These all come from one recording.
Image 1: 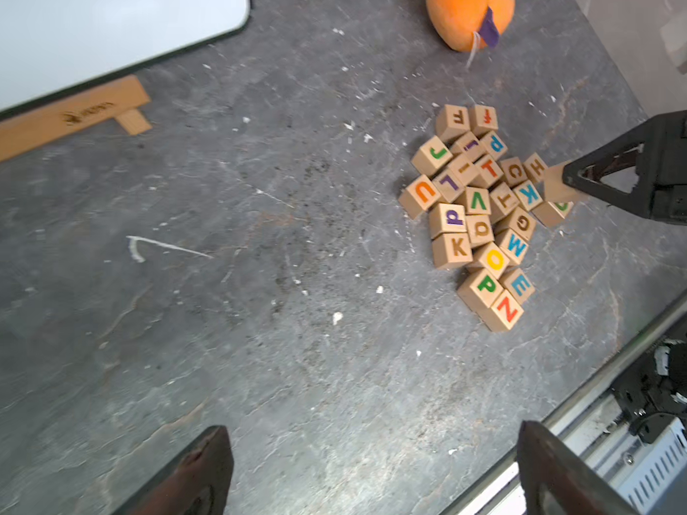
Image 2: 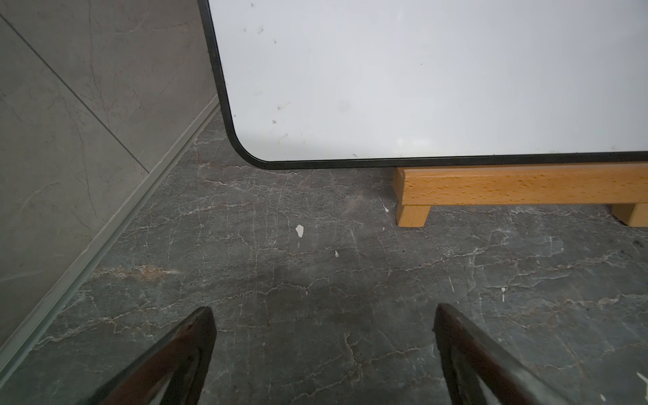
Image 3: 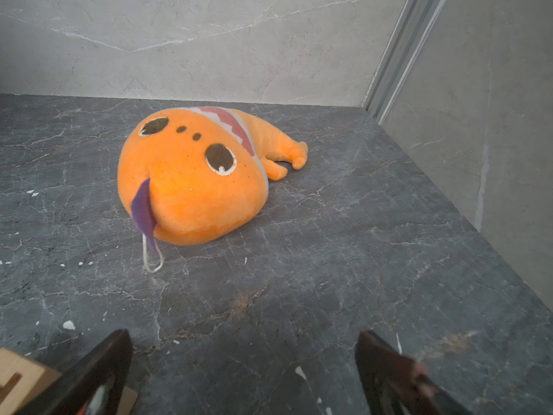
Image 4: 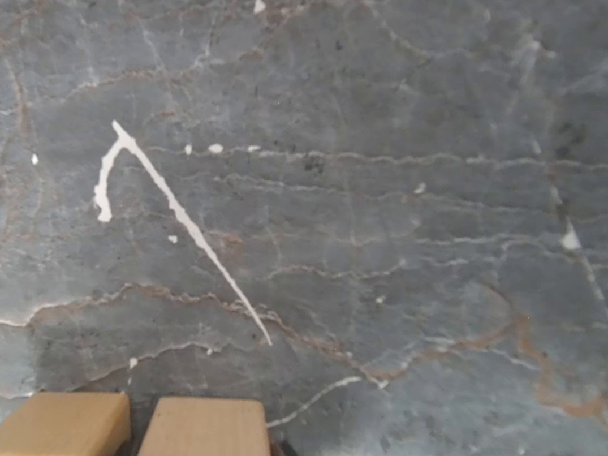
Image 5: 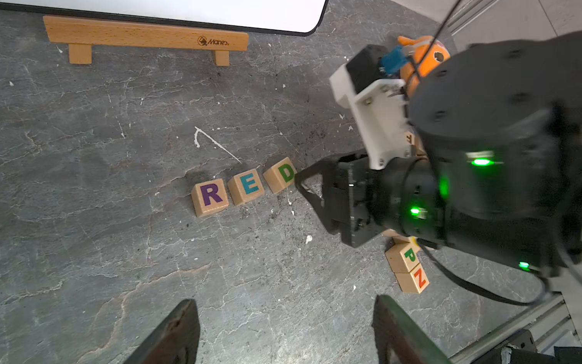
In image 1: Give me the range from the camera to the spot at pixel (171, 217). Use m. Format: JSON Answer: {"value_m": 0.320}
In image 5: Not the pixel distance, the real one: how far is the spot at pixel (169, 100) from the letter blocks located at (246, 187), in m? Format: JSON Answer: {"value_m": 0.135}
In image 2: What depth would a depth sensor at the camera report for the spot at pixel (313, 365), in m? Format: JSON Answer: {"value_m": 0.128}
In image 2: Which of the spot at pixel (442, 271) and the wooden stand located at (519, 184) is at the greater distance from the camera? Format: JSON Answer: {"value": "spot at pixel (442, 271)"}
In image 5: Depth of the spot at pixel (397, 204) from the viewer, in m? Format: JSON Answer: {"value_m": 0.194}
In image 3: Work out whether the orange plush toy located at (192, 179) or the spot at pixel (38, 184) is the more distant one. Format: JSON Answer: {"value": "spot at pixel (38, 184)"}
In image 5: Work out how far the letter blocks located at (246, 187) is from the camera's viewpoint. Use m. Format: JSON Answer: {"value_m": 0.288}
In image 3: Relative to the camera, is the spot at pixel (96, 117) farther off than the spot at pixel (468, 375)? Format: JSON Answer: {"value": true}
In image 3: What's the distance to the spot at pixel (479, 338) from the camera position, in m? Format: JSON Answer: {"value_m": 0.199}
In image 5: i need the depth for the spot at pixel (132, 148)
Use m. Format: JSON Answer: {"value_m": 0.268}
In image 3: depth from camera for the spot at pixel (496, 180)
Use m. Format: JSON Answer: {"value_m": 0.311}
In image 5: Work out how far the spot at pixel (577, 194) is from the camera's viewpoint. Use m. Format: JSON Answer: {"value_m": 0.117}
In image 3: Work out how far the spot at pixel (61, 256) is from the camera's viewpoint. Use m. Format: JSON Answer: {"value_m": 0.168}
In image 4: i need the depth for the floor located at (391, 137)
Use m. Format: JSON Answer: {"value_m": 0.102}
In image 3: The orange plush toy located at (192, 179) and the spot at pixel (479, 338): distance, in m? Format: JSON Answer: {"value_m": 0.242}
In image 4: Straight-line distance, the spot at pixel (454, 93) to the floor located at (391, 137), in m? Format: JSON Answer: {"value_m": 0.017}
